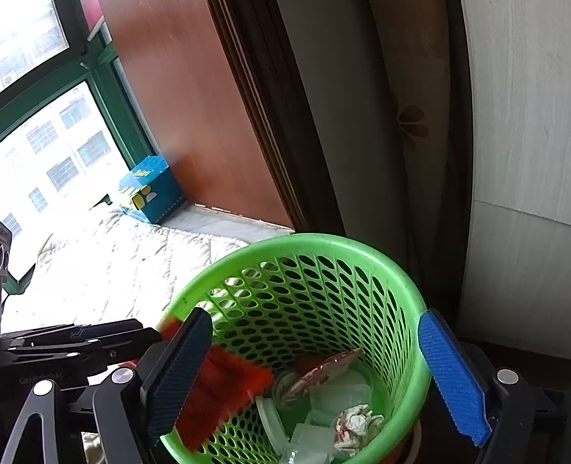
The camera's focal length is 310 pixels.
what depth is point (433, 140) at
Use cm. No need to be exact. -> That's 53 cm.
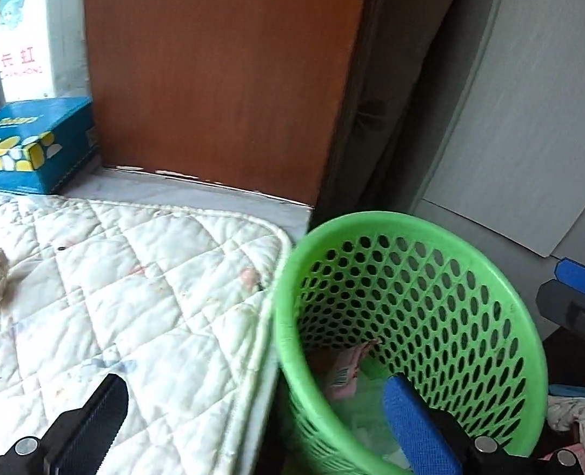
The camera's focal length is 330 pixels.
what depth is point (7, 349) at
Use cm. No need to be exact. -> That's 20 cm.
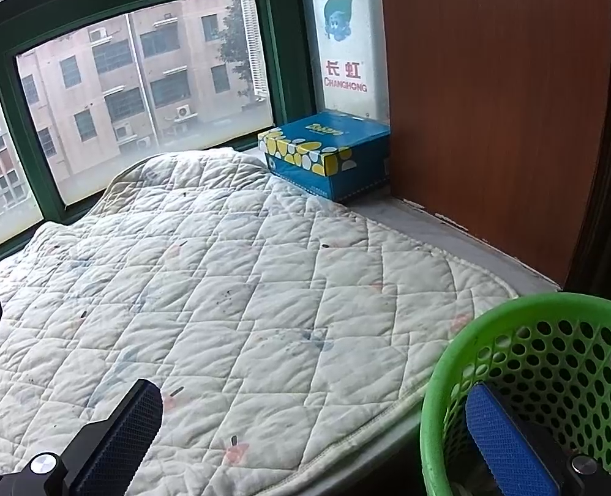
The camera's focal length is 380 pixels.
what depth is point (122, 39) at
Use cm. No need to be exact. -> That's 65 cm.
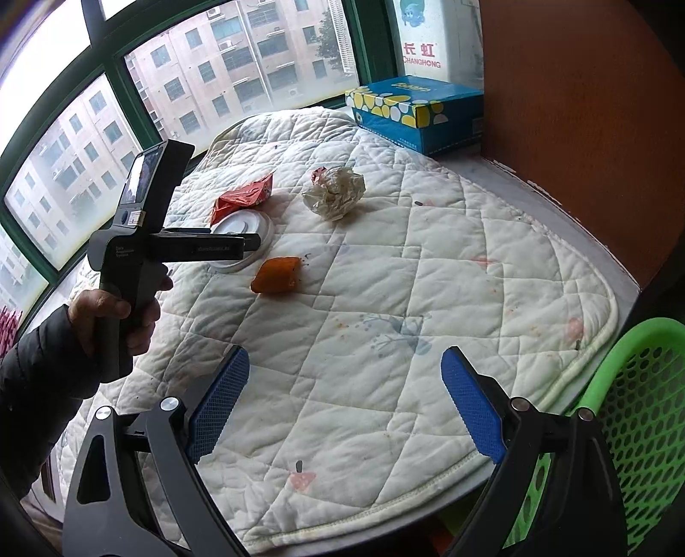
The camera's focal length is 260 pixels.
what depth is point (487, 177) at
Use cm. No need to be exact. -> That's 29 cm.
